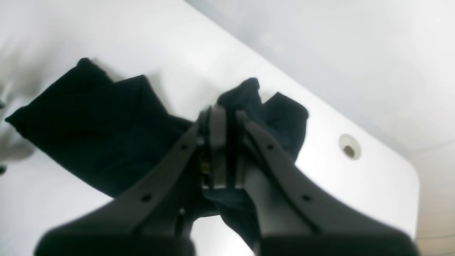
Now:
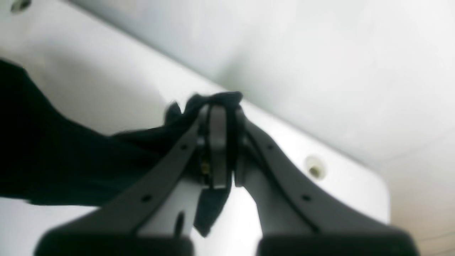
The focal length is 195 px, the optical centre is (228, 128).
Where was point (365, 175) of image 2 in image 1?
[397, 160]
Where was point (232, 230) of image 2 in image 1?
hidden
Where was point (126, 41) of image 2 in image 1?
out of view
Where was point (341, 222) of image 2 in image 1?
on the gripper
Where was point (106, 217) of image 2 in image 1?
on the gripper
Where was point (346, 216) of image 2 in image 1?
on the gripper
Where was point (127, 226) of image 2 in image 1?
on the gripper
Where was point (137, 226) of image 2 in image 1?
on the gripper
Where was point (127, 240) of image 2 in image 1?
on the gripper
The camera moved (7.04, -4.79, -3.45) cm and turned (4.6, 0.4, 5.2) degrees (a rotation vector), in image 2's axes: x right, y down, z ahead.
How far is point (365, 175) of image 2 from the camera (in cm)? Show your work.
In image 1: (397, 160)
Lens distortion: small
With the camera's turn undone = (397, 160) rotated by (-4.6, -0.4, -5.2) degrees = (400, 160)
Parallax in x = 400 - 365 = 35 px
Pixels from centre = 400 - 228 = 172 px
Depth = (focal length * move right - pixels from centre * move ahead) / parallax = (195 * 7.04 - 172 * (-3.45)) / 35 = (1372.8 - (-593.4)) / 35 = 1966.2 / 35 = 56.2 cm
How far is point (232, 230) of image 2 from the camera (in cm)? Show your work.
In image 1: hidden, so can't triangulate
Estimated depth ~ 39.5 cm
